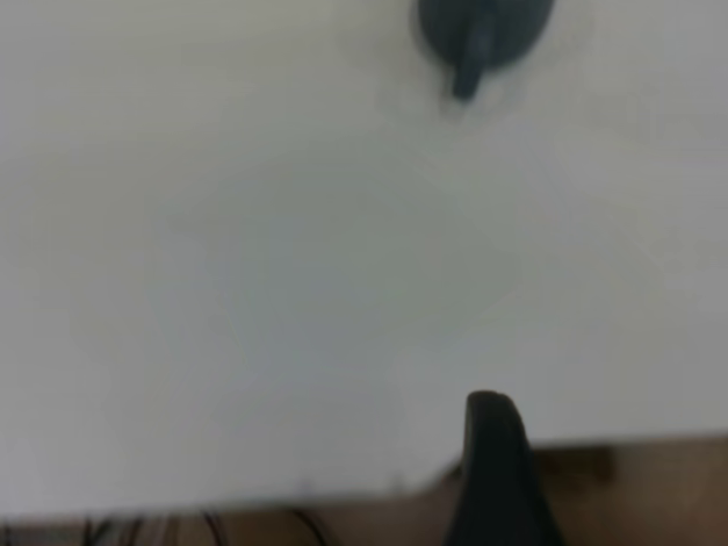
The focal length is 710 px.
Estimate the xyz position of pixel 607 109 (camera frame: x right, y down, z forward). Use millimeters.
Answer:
(175, -117, 513)

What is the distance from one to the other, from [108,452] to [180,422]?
4.5 centimetres

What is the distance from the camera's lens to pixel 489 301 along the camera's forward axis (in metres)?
0.471

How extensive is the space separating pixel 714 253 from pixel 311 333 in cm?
28.0

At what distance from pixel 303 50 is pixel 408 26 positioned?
0.260 ft

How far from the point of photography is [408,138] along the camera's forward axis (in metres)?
0.501

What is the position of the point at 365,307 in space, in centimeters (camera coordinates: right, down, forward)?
(0.1, 2.3, 46.6)

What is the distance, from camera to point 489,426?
110mm

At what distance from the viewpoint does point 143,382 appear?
0.448 meters

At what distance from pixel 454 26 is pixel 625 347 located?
0.793 ft

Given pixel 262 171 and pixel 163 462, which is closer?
pixel 163 462

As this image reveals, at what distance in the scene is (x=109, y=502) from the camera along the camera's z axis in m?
0.429

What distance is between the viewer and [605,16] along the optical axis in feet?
1.755

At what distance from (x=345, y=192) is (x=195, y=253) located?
0.355ft

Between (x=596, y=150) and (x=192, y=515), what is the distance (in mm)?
362

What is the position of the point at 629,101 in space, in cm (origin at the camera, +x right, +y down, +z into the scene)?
(19.2, -12.4, 51.6)

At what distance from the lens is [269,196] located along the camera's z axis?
484 millimetres

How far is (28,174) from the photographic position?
481 mm

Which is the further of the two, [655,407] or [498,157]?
[498,157]

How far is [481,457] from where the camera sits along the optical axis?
10.3cm

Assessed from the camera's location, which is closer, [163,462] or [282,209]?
[163,462]
